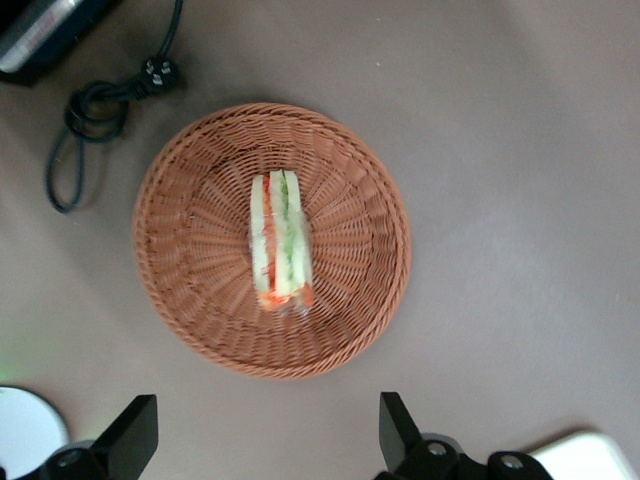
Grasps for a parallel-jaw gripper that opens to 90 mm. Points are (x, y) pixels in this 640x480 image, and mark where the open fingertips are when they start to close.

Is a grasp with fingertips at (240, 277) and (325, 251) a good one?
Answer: Yes

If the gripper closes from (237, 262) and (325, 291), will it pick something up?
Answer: Yes

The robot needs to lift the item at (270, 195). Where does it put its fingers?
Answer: [[240, 269], [319, 246]]

